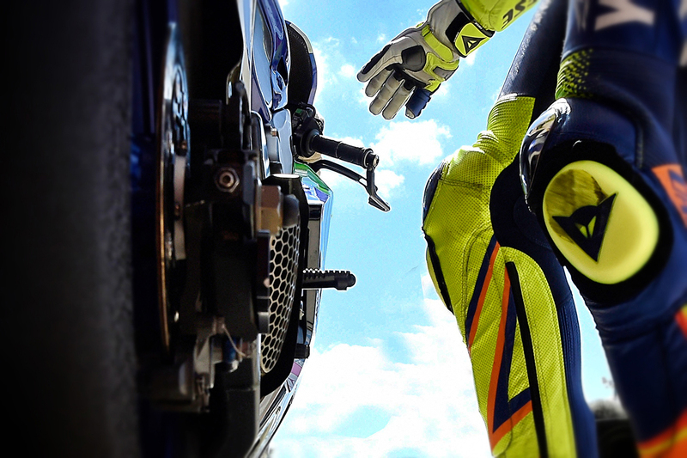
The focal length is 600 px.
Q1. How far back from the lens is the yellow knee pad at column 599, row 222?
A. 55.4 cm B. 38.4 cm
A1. A

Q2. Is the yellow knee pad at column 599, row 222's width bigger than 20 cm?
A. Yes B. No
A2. B

